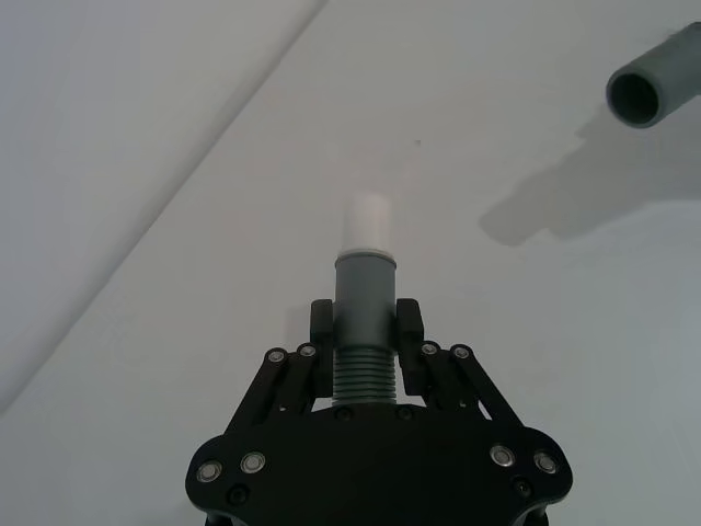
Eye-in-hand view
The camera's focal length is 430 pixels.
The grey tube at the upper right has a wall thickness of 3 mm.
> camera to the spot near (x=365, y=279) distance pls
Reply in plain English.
150 mm.
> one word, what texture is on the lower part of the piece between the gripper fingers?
Ribbed
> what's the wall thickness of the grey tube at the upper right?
3 mm
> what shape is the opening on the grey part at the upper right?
The opening is round.
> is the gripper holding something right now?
Yes, it has a grey cylindrical part with a white tip between its fingers.
